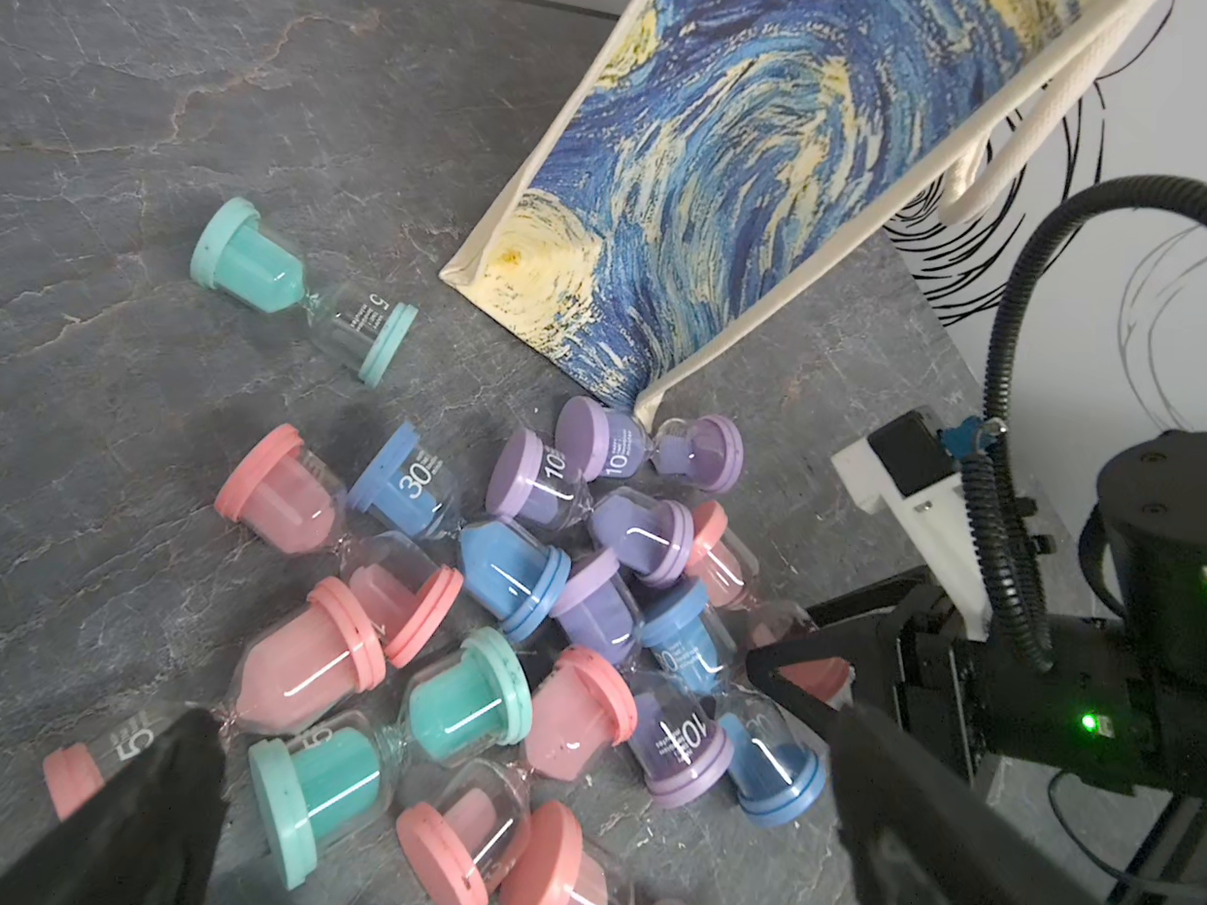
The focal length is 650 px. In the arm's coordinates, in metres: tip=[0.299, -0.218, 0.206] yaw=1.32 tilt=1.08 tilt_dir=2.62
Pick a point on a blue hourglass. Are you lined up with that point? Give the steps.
Blue hourglass: at (415, 475)
Where the gripper would land if lowered vertically: (305, 763)
Error right in the picture ~ 0.029 m
Error up in the picture ~ 0.101 m
Picture right, in the arm's axes = (cos(yaw), sin(yaw)) = (cos(1.32), sin(1.32)) = (0.248, 0.969)
Picture up, in the arm's axes = (-sin(yaw), cos(yaw)) = (-0.969, 0.248)
Move = error right * picture right + error up * picture up = 0.029 * (0.248, 0.969) + 0.101 * (-0.969, 0.248) = (-0.091, 0.053) m
Target = tip + move = (0.299, -0.218) + (-0.091, 0.053) = (0.208, -0.165) m
Length of the move = sqrt((-0.091)**2 + 0.053**2) = 0.105 m
Lined up (within 0.02 m)? 0.105 >= 0.02, so no
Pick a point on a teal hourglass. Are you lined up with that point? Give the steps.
Teal hourglass: at (369, 305)
Where the gripper would land if lowered vertically: (305, 763)
Error right in the picture ~ -0.001 m
Error up in the picture ~ 0.178 m
Picture right, in the arm's axes = (cos(yaw), sin(yaw)) = (cos(1.32), sin(1.32)) = (0.248, 0.969)
Picture up, in the arm's axes = (-sin(yaw), cos(yaw)) = (-0.969, 0.248)
Move = error right * picture right + error up * picture up = -0.001 * (0.248, 0.969) + 0.178 * (-0.969, 0.248) = (-0.173, 0.043) m
Target = tip + move = (0.299, -0.218) + (-0.173, 0.043) = (0.126, -0.175) m
Length of the move = sqrt((-0.173)**2 + 0.043**2) = 0.178 m
Lined up (within 0.02 m)? 0.178 >= 0.02, so no
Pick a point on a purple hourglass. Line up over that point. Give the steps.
Purple hourglass: at (618, 456)
Where the gripper would land if lowered vertically: (305, 763)
Error right in the picture ~ 0.139 m
Error up in the picture ~ 0.133 m
Picture right, in the arm's axes = (cos(yaw), sin(yaw)) = (cos(1.32), sin(1.32)) = (0.248, 0.969)
Picture up, in the arm's axes = (-sin(yaw), cos(yaw)) = (-0.969, 0.248)
Move = error right * picture right + error up * picture up = 0.139 * (0.248, 0.969) + 0.133 * (-0.969, 0.248) = (-0.094, 0.168) m
Target = tip + move = (0.299, -0.218) + (-0.094, 0.168) = (0.205, -0.050) m
Length of the move = sqrt((-0.094)**2 + 0.168**2) = 0.193 m
Lined up before the move (within 0.02 m)? 0.193 >= 0.02, so no
